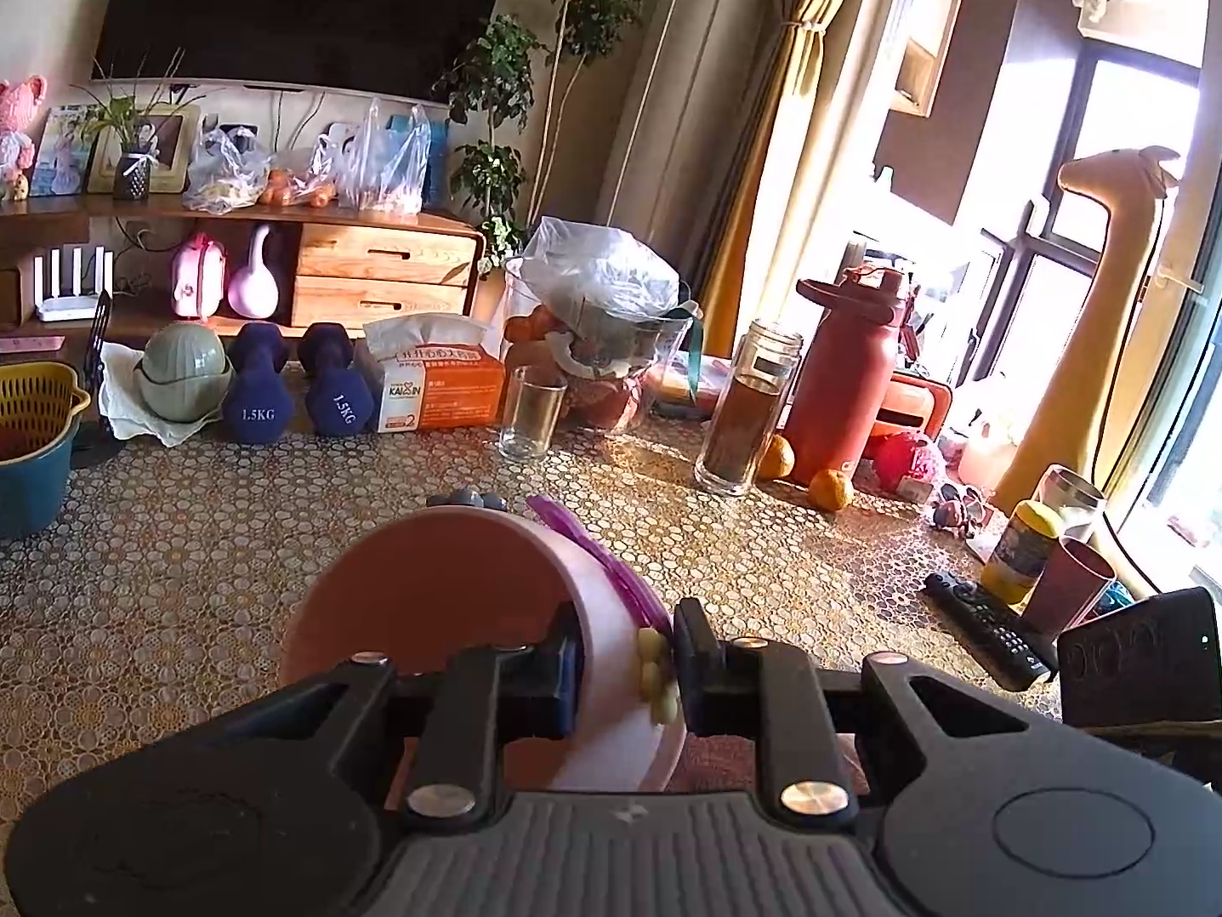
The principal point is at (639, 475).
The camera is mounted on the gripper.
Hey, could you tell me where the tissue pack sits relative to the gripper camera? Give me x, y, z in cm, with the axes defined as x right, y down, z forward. (-18.4, -8.1, 55.6)
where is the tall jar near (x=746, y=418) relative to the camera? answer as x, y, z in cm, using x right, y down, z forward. (11.6, -4.2, 61.7)
